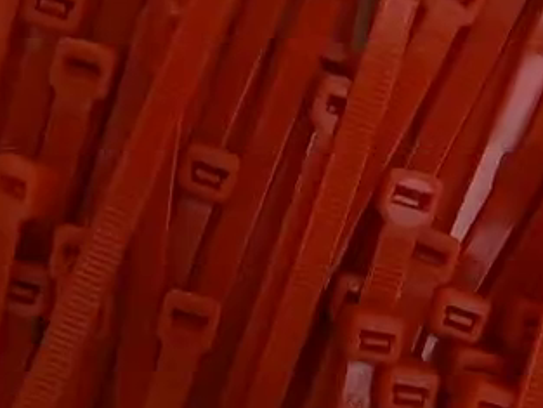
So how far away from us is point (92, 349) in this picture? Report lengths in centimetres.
Measured from the camera, point (92, 349) is 10.2 centimetres away.

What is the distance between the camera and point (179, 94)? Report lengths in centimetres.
Relative to the camera, point (179, 94) sits at a depth of 10.2 centimetres.

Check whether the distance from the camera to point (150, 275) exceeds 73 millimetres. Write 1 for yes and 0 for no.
1

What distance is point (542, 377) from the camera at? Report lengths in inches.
The range from the camera to point (542, 377) is 4.1 inches.

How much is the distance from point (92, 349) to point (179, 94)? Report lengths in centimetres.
Point (92, 349) and point (179, 94) are 4.1 centimetres apart.

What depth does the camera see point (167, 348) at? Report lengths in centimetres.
From the viewpoint of this photo, point (167, 348) is 10.3 centimetres away.

